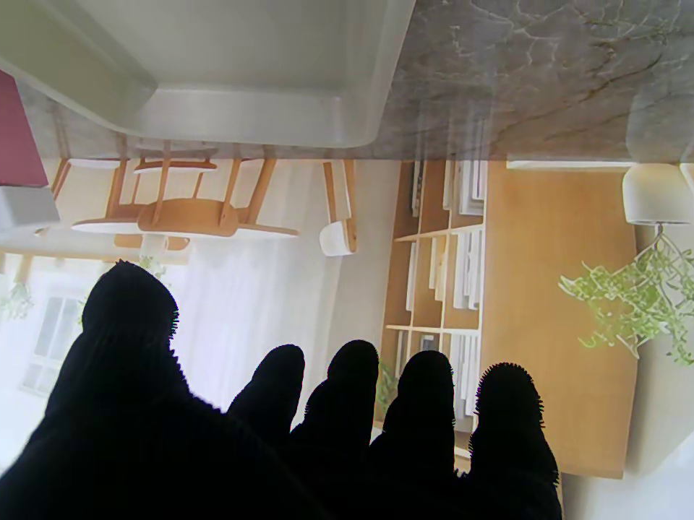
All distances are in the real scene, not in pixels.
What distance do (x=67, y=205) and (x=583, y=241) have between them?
79.3cm

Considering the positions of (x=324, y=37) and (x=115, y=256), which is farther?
(x=115, y=256)

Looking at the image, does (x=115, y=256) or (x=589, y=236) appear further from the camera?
(x=115, y=256)

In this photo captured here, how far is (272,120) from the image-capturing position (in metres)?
0.338

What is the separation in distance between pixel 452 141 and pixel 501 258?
5.88 inches

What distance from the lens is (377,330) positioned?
48.6cm

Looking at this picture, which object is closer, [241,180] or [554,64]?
[554,64]

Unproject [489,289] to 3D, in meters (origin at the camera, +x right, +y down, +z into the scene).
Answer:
(0.164, 0.034, 0.475)

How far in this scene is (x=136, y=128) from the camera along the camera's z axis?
0.329m

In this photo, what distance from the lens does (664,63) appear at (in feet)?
0.887

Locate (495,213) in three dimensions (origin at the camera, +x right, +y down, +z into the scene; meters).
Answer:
(0.181, -0.057, 0.503)

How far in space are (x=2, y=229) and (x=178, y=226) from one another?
32.3 cm

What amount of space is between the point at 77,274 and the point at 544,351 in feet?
2.230

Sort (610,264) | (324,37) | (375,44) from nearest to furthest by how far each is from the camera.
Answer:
1. (375,44)
2. (324,37)
3. (610,264)

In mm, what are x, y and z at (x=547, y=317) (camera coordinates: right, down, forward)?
(222, 64, 458)

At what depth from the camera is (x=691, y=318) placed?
1.442ft

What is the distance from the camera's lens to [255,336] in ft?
1.679

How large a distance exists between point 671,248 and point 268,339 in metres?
0.475

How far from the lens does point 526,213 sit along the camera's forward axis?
1.632 feet

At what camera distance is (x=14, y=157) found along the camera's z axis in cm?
26.7

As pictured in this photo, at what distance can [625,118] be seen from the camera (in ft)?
1.198

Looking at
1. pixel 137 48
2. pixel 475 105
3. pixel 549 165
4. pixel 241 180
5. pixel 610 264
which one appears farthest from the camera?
pixel 241 180

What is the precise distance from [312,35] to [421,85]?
0.107 meters
